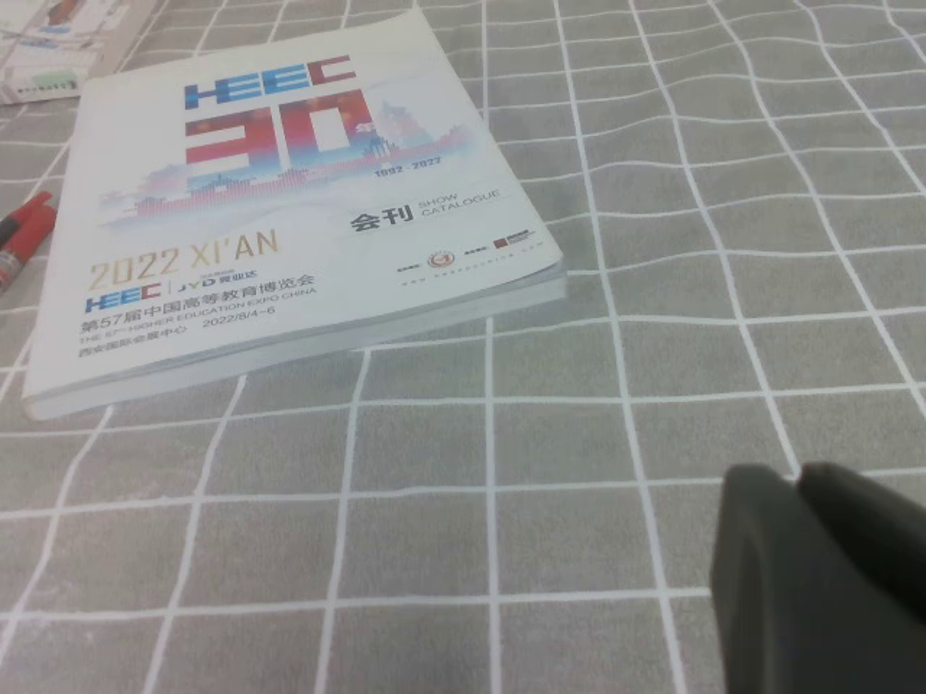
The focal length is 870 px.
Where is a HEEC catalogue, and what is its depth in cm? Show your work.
Location: (290, 219)
Opposite edges: (49, 254), (499, 151)
Apparent size = √((499 - 49)² + (254 - 151)²) = 462 px
Actual size ≈ 20.1 cm
Depth = focal length × actual size / apparent size = 870 × 20.1 / 462 = 37.9 cm
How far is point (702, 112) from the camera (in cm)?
42.5
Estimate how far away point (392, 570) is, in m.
0.252
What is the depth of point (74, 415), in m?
0.321
